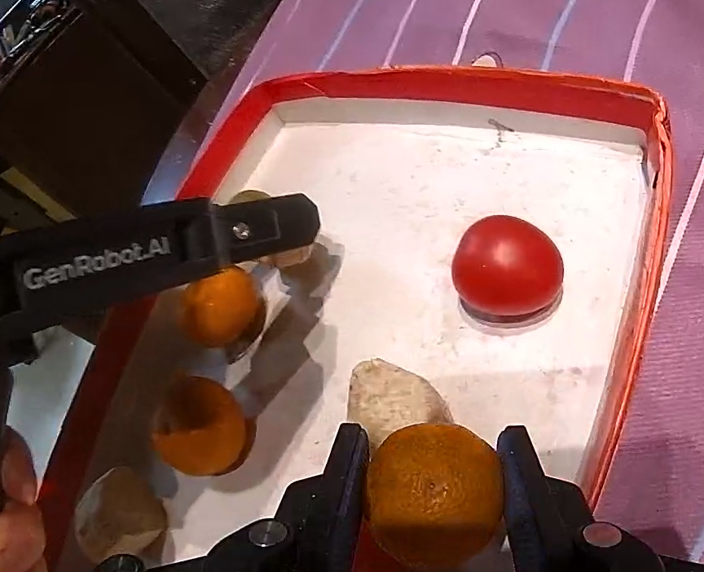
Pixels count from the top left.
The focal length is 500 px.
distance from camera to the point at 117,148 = 1.02 m
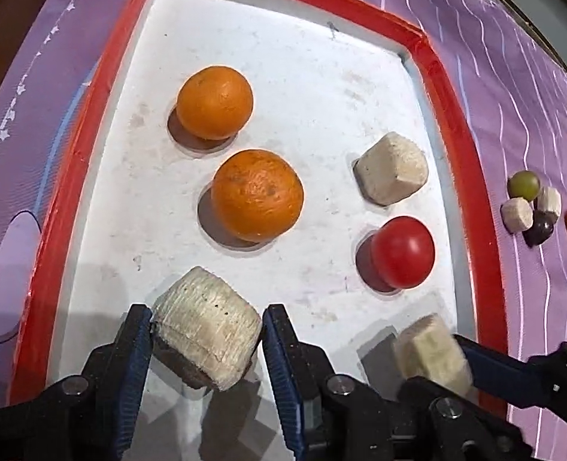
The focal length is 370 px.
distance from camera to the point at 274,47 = 0.21 m
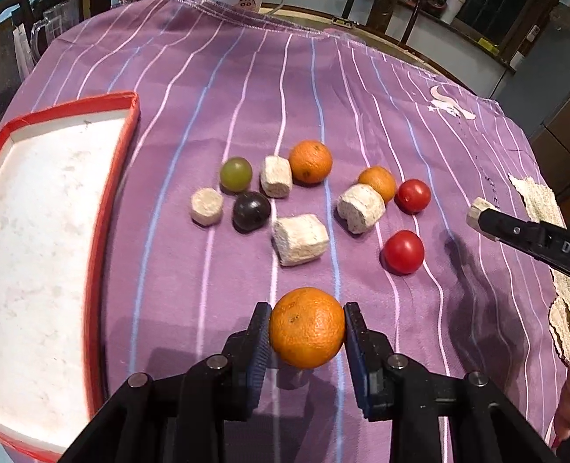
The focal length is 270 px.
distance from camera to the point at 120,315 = 0.14 m
